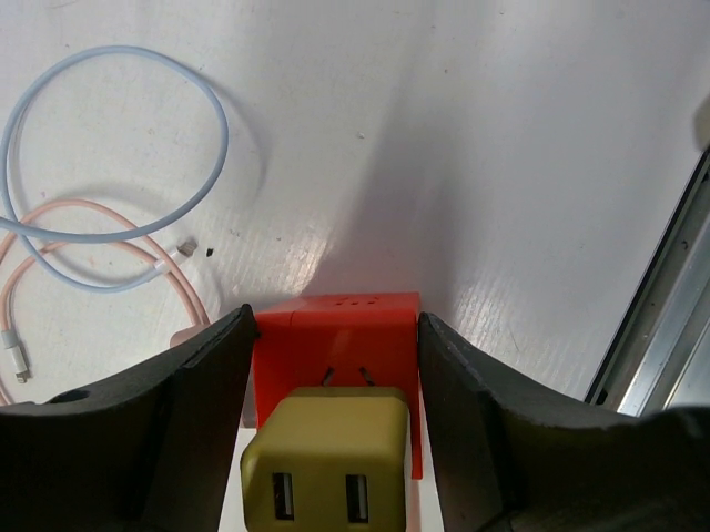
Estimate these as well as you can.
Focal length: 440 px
> is the yellow charger located at (324, 467) close enough for the fingertips if they can only reach 12 cm? (yes/no)
yes
> which direction does the metal rail located at (666, 321) need to be dragged to reach the orange-red cube block located at (335, 345), right or left?
left
> After the gripper moves 1 cm in its pointing direction, are the fingertips short of the point level with the metal rail located at (666, 321)? (yes/no)
yes
> Which way does the orange-red cube block located at (335, 345) have to go in the picture to reach the yellow charger located at (324, 467)? Up or down?
down
> Along the camera's depth axis, is the yellow charger located at (324, 467) closer or farther than the orange-red cube block located at (335, 345)?
closer
> To head to the yellow charger located at (324, 467), should the metal rail located at (666, 321) move down or up in the image?
down
